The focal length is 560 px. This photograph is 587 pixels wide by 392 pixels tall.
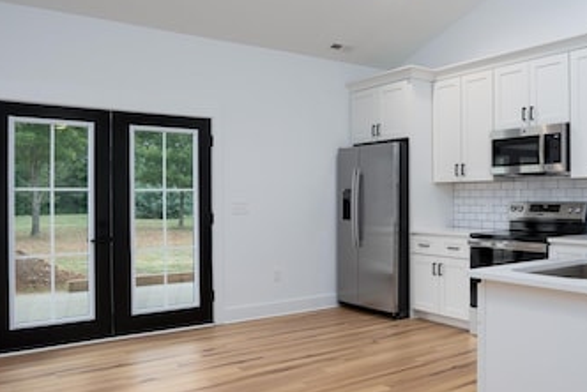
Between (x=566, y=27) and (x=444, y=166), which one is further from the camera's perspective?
(x=444, y=166)

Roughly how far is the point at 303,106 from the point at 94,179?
2.11 meters

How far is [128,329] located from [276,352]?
140cm

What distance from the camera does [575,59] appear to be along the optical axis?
159 inches

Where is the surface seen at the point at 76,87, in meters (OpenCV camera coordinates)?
(-1.69, -0.87, 4.73)

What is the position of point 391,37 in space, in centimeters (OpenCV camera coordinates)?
(103, -164, 563)

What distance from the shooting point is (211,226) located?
527 centimetres

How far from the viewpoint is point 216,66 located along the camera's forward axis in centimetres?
531

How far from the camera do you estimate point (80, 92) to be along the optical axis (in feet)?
15.5

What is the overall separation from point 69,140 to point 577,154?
4016 mm

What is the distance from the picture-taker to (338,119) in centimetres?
600

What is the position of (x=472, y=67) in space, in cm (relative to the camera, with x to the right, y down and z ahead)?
(165, -118, 490)

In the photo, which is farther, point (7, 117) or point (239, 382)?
point (7, 117)

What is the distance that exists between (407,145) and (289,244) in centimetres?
155

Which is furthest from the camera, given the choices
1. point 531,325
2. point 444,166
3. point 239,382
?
point 444,166

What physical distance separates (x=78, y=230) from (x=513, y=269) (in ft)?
11.8

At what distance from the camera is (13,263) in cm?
456

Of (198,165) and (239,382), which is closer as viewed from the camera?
(239,382)

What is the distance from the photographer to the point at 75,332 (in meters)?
4.76

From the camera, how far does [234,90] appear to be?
17.7 feet

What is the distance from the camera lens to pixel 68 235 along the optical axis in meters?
4.74

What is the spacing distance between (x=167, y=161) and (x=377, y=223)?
2.01m

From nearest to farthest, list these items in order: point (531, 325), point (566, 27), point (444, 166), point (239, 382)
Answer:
point (531, 325)
point (239, 382)
point (566, 27)
point (444, 166)
